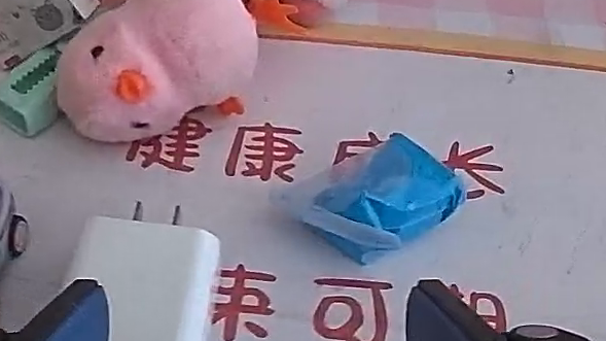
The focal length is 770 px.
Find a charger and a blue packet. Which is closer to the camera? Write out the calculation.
Charger: at (155, 272), depth ≈ 21.1 cm
Blue packet: at (390, 193), depth ≈ 23.3 cm
Depths: 21.1 < 23.3
Answer: charger
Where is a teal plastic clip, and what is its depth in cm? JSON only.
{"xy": [24, 100], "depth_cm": 27.6}
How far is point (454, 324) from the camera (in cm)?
10.4
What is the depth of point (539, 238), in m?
0.248
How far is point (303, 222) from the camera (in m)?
0.256
